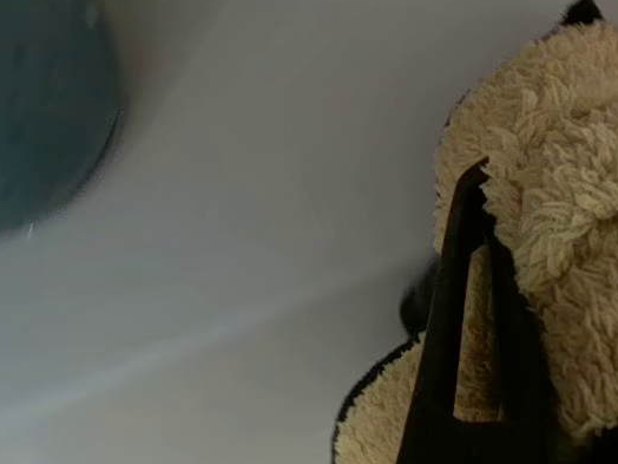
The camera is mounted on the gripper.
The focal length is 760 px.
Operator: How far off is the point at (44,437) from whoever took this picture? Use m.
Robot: 0.190
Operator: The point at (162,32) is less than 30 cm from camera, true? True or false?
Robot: True.
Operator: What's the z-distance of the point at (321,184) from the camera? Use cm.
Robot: 18.2
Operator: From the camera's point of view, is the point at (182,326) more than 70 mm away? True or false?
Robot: True.
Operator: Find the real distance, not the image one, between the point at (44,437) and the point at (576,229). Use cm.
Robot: 14.0
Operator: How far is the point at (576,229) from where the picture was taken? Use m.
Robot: 0.096
